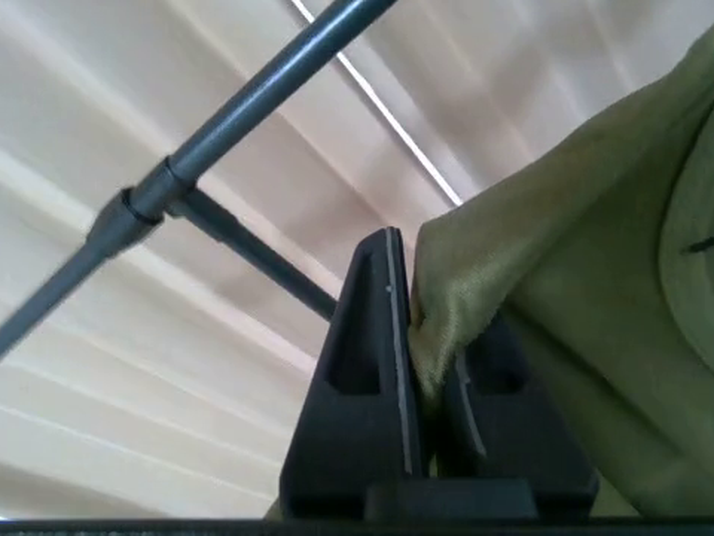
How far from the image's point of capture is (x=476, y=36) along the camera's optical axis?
50.2cm

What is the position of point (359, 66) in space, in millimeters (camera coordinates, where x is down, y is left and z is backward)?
(-219, -3, -519)

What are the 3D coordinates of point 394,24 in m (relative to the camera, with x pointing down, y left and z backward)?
(-0.251, -0.039, -0.492)

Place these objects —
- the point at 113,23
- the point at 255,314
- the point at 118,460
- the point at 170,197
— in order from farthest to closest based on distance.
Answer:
the point at 118,460, the point at 255,314, the point at 113,23, the point at 170,197

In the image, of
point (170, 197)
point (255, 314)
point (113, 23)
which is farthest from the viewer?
point (255, 314)

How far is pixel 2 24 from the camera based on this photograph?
48.7 centimetres

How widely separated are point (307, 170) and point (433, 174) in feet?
0.530

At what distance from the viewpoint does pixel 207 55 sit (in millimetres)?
502

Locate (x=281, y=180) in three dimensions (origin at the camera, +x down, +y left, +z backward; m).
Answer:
(-0.110, 0.094, -0.611)

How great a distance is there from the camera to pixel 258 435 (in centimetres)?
101.9

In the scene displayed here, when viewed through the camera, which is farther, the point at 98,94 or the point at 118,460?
the point at 118,460

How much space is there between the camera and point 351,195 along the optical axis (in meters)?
0.631

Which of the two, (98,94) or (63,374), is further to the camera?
(63,374)

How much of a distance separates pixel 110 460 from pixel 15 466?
6.66 inches

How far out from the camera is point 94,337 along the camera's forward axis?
30.75 inches

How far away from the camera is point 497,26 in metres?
0.496

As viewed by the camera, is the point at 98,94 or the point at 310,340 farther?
the point at 310,340

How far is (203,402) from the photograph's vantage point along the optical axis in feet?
3.028

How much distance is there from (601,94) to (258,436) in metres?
0.887

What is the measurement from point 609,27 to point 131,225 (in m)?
0.507

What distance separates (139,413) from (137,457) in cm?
17.8

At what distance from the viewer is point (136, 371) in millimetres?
842

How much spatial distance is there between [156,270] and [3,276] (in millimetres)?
222
